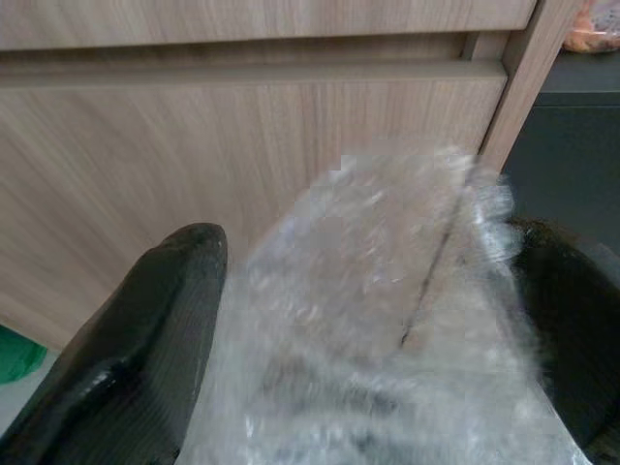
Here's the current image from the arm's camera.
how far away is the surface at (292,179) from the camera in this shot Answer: 0.236 m
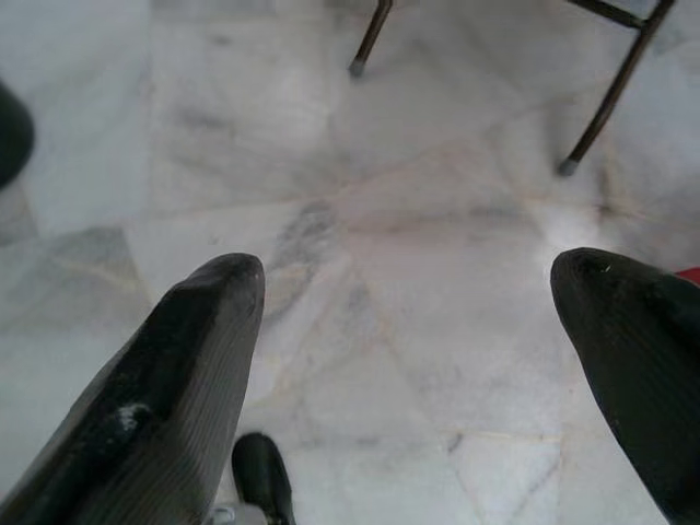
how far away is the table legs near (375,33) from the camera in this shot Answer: 0.794 m
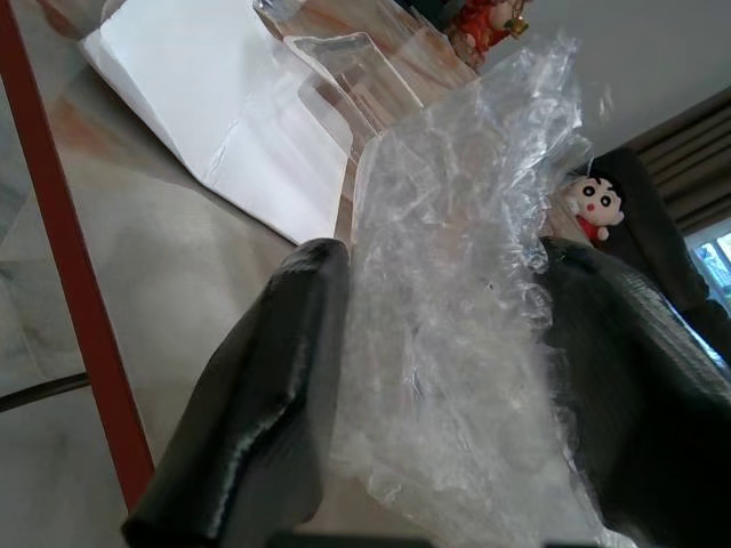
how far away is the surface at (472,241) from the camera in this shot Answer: 0.094 m
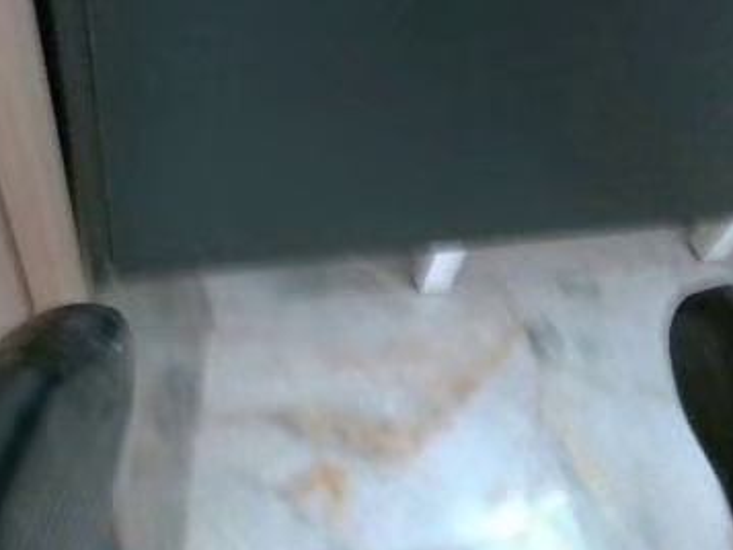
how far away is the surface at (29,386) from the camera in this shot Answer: 0.069 m
